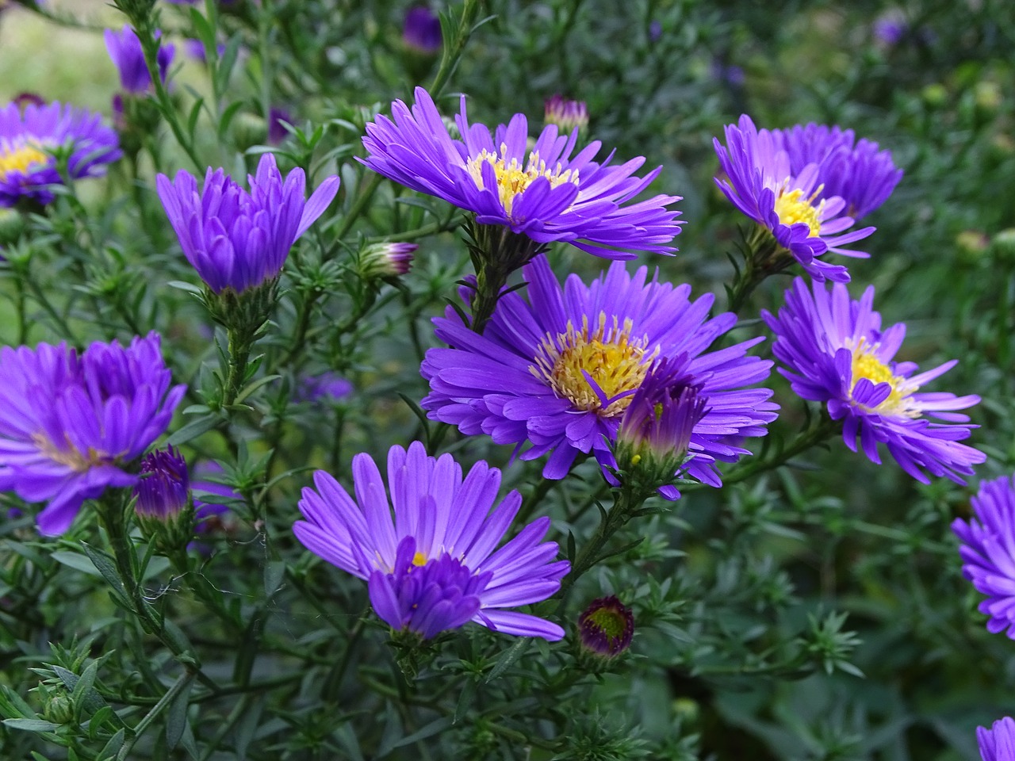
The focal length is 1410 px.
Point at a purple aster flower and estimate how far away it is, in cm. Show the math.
Position in the image: (594, 369)
Endpoints: (423, 363), (767, 372)
Size in the image = sqrt((767 - 423)**2 + (372 - 363)**2) = 344 px
True size ~ 4.0 cm
Distance = focal length * true size / size in the image = 1410 * 4.0 / 344 = 16.4 cm
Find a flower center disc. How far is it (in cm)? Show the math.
Position in the image: (595, 361)
Endpoints: (533, 365), (648, 366)
Size in the image = sqrt((648 - 533)**2 + (366 - 365)**2) = 115 px
True size ~ 1.4 cm
Distance = focal length * true size / size in the image = 1410 * 1.4 / 115 = 17.2 cm
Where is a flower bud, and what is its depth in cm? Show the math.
Position in the image: (659, 430)
Endpoints: (641, 490), (678, 357)
Size in the image = sqrt((678 - 641)**2 + (490 - 357)**2) = 138 px
True size ~ 1.4 cm
Distance = focal length * true size / size in the image = 1410 * 1.4 / 138 = 14.3 cm
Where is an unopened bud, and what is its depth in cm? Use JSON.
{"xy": [606, 627], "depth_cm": 16.0}
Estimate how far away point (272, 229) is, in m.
0.148
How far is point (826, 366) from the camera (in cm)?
16.7
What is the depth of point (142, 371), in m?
0.138
